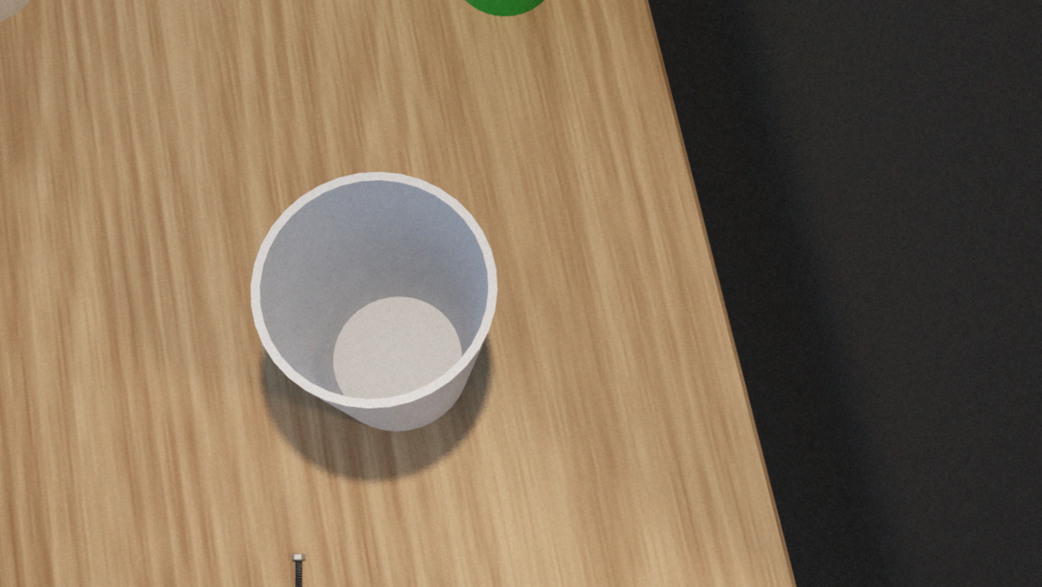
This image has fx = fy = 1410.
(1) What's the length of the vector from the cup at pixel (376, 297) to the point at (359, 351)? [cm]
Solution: Best guess: 2.3 centimetres.
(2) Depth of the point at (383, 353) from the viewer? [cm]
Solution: About 56.4 centimetres.
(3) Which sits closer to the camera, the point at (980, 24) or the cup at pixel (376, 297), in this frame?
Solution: It's the point at (980, 24).
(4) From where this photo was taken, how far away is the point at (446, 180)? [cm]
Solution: About 59.0 centimetres.
